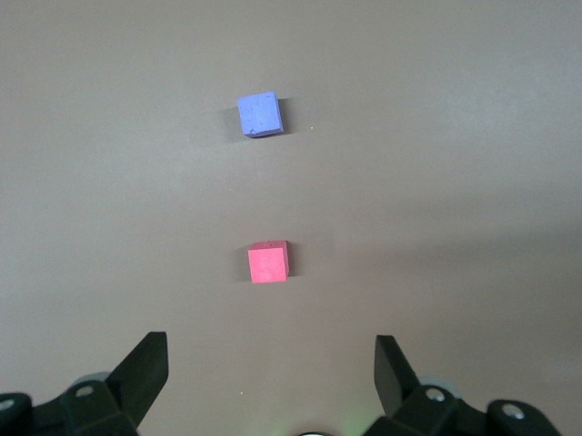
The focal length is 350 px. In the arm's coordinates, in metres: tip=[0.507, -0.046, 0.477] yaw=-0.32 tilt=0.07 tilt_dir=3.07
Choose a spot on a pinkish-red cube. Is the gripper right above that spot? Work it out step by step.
Pinkish-red cube: at (268, 263)
Where the gripper would land: (305, 228)
Error right in the image ≈ -0.062 m
Error up in the image ≈ -0.052 m
Image right, in the arm's axes = (cos(yaw), sin(yaw)) = (cos(-0.32), sin(-0.32)) = (0.949, -0.315)
Image up, in the arm's axes = (-sin(yaw), cos(yaw)) = (0.315, 0.949)
Move = error right · image right + error up · image up = -0.062 · (0.949, -0.315) + (-0.052) · (0.315, 0.949) = (-0.075, -0.030) m
Target = tip + move = (0.507, -0.046) + (-0.075, -0.030) = (0.432, -0.076) m
Length of the move = √((-0.075)² + (-0.030)²) = 0.081 m
Lined up (within 0.02 m)? 0.081 ≥ 0.02, so no
